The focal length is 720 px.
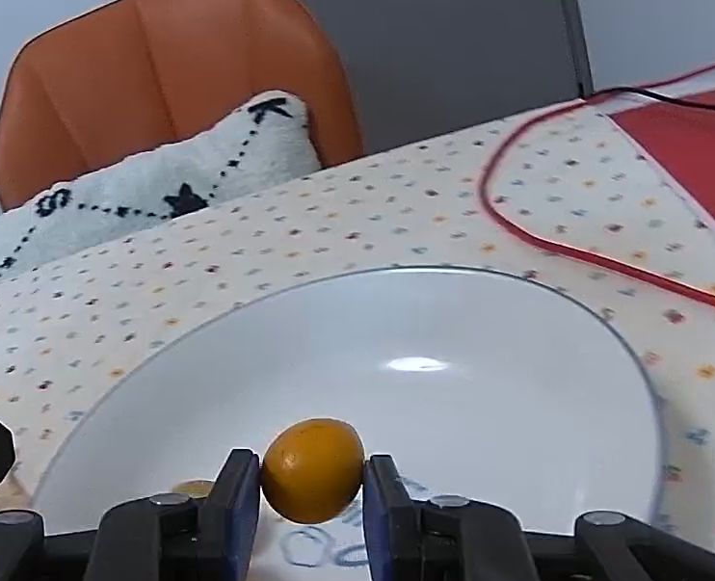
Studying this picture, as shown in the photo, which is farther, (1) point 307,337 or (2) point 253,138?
(2) point 253,138

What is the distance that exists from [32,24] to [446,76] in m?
1.13

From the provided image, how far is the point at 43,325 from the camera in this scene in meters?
0.45

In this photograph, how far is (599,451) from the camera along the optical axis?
20.4 cm

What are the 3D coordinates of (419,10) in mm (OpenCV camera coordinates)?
(169, -734, 1785)

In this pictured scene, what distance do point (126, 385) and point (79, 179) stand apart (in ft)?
2.08

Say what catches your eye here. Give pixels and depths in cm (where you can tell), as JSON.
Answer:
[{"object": "red cable", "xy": [682, 288]}, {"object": "wide white plate", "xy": [509, 336], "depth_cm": 25.9}, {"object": "small orange", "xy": [313, 471], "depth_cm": 12.8}]

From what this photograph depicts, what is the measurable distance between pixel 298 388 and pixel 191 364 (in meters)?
0.05

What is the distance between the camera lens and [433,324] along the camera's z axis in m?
0.28

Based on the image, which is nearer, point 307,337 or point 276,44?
point 307,337

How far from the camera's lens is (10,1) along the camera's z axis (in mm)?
1657

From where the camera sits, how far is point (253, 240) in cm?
46.1

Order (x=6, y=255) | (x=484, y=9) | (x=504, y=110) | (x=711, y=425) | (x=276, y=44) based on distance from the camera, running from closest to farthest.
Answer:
(x=711, y=425) → (x=6, y=255) → (x=276, y=44) → (x=484, y=9) → (x=504, y=110)

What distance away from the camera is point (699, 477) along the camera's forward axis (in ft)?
0.69

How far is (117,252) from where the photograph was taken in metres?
0.52

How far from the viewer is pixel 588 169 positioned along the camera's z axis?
414 mm

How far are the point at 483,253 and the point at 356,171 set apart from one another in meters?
0.18

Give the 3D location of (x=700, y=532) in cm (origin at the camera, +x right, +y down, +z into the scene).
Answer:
(10.5, 7.3, 19.2)
